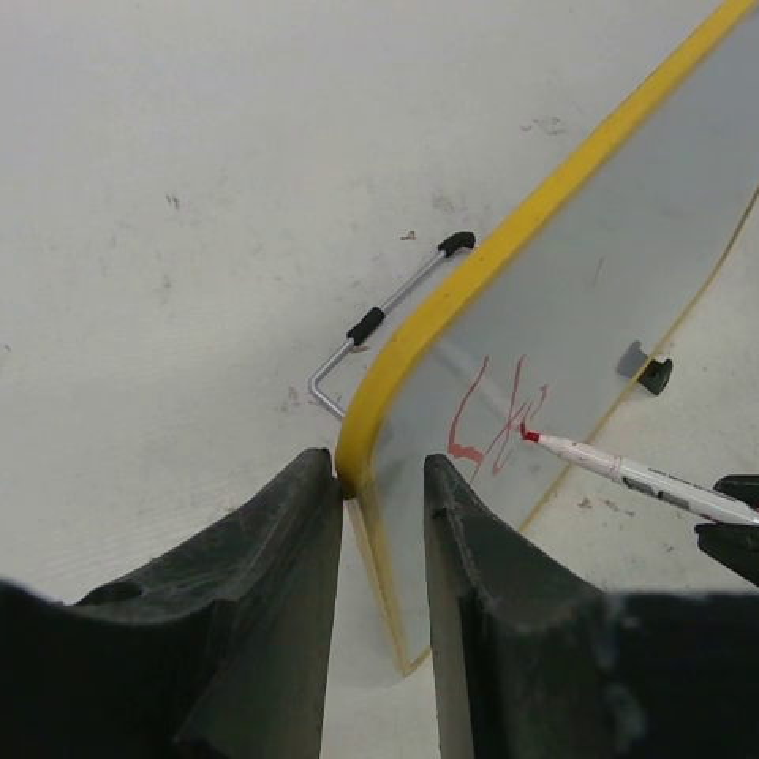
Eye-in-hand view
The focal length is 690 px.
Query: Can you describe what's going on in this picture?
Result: My dark gripper jaws are at the corner of a yellow-edged panel with red marks on it, while a red-tipped marker held from the right touches its surface, all above a scuffed white surface.
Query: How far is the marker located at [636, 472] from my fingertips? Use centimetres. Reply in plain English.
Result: approx 13.2 cm
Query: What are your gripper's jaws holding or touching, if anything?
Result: The edge of the yellow-trimmed panel
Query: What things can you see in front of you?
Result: A yellow-edged panel, a red-tipped marker, a bent metal rod with black fittings, a dark clip-like piece
